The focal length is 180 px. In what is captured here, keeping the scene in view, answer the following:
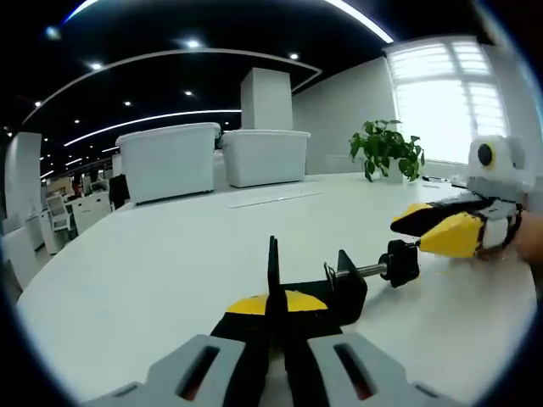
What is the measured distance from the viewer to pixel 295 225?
28.9 centimetres

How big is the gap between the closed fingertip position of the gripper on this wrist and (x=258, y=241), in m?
0.118

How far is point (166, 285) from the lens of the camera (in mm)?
138

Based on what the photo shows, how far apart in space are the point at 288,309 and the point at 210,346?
0.138ft

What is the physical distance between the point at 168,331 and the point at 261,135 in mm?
733

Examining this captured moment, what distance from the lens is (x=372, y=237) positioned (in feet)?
0.728

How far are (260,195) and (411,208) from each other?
1.552 feet

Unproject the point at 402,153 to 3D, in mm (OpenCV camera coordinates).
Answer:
(593, -250, 670)

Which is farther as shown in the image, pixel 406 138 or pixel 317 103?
pixel 317 103

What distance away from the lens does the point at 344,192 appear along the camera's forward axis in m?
0.554

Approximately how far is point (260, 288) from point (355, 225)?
19.9 centimetres

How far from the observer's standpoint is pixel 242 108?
10.388ft

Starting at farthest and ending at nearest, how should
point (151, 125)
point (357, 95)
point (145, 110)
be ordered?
point (151, 125), point (145, 110), point (357, 95)

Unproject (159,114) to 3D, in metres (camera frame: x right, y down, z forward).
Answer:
(-3.173, -2.511, 3.606)

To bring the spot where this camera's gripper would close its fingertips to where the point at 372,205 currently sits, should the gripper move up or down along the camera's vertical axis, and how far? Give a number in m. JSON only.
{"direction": "up", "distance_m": 0.053}

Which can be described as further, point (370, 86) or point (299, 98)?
point (299, 98)

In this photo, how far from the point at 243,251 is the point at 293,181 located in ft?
2.283

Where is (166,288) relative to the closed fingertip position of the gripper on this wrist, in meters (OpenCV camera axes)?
(-0.102, 0.027, 0.009)

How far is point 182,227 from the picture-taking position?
301mm

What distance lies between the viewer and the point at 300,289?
115 mm

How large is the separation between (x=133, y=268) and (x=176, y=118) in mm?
5583

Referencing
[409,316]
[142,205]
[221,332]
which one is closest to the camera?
[221,332]

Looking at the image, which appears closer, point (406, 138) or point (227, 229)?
point (227, 229)

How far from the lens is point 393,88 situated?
1783 mm

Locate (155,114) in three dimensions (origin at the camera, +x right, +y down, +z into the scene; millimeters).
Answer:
(-3293, -2491, 3558)

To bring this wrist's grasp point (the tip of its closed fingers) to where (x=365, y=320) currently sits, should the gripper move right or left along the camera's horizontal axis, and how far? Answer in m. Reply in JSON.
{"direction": "right", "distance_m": 0.063}

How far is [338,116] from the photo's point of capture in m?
2.922
